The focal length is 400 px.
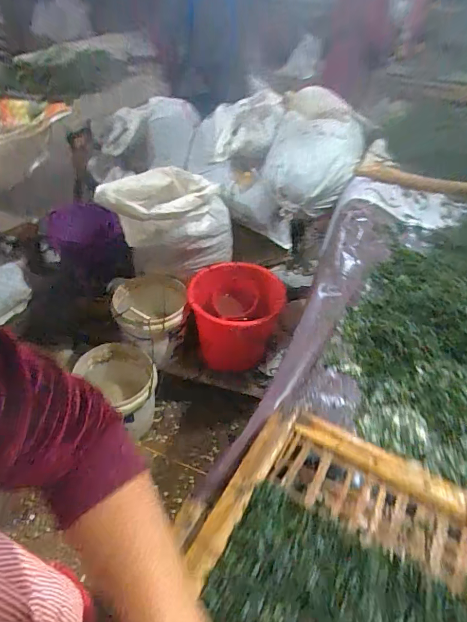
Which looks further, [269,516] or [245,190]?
[245,190]

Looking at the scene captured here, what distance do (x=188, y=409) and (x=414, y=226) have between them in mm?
1059

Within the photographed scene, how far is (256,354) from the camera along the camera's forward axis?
5.023 ft

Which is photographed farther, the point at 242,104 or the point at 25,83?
the point at 25,83

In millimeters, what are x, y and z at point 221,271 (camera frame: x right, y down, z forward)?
(-45, -156, 1567)

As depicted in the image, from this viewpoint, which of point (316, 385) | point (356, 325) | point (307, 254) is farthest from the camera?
point (307, 254)

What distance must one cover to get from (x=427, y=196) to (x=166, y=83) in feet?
4.926

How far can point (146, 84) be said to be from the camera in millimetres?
2172

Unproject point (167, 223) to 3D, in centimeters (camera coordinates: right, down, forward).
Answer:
(-21.5, -28.8, 131.6)

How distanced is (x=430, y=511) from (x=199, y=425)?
120.5 cm

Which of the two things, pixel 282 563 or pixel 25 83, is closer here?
pixel 282 563

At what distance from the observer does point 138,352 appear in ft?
4.751

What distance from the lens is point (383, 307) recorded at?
85.9cm

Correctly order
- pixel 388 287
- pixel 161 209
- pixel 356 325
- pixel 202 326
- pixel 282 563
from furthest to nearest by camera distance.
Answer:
pixel 202 326 > pixel 161 209 > pixel 388 287 > pixel 356 325 > pixel 282 563

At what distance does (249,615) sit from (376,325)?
0.573 m

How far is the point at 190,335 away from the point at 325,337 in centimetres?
82.9

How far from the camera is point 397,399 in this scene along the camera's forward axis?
661 mm

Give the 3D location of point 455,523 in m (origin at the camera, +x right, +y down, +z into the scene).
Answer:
(0.265, 0.253, 0.478)

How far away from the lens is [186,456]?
1.465 m

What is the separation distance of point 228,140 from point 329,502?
142.7 cm

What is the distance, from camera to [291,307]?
5.490 feet

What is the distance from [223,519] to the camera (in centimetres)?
45.6

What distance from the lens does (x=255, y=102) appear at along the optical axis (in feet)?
5.075
